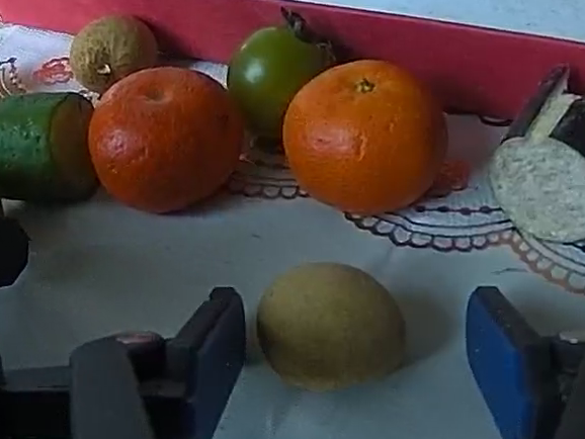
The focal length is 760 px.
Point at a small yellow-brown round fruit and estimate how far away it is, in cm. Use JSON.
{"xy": [326, 322], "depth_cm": 14.8}
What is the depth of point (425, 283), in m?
0.18
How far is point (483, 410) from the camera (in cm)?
15.0
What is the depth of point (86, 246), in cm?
19.9
